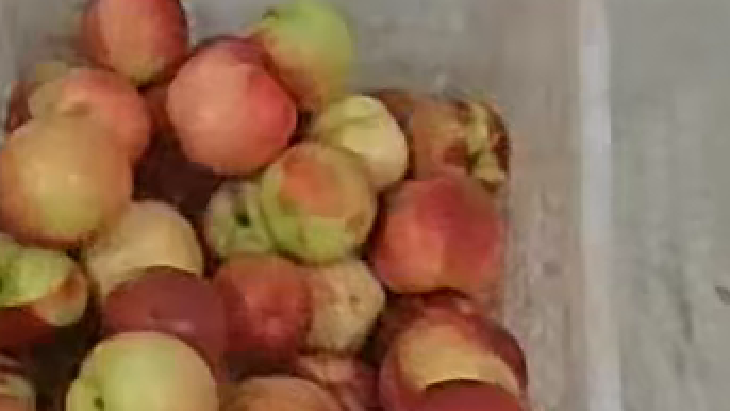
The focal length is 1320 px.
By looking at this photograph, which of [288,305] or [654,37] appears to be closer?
[288,305]

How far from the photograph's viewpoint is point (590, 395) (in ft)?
1.92

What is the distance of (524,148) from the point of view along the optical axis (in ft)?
2.69

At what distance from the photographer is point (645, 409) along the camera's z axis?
85.4cm

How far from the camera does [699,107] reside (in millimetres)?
938

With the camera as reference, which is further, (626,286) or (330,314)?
(626,286)

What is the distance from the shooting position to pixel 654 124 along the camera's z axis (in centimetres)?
92.6

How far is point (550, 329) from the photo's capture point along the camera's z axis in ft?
2.14

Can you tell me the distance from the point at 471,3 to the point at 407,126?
8.2 centimetres

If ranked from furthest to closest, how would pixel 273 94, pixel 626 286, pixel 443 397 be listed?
pixel 626 286
pixel 273 94
pixel 443 397

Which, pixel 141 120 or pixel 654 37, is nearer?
pixel 141 120

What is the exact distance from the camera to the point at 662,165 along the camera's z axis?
914 millimetres

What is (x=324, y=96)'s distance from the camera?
75.9 cm

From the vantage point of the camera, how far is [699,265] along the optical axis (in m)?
0.89

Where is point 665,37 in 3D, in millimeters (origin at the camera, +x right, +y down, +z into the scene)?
(210, -118, 948)

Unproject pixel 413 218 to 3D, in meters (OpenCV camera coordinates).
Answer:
(0.027, 0.007, 0.733)

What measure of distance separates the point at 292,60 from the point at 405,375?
0.20 m

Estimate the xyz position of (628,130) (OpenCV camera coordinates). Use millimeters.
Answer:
(181, -51, 922)

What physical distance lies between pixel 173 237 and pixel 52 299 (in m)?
0.07

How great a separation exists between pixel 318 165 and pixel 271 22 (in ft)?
0.35

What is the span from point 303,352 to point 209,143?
0.406 ft

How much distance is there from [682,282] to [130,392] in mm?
441

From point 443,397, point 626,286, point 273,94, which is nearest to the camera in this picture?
point 443,397
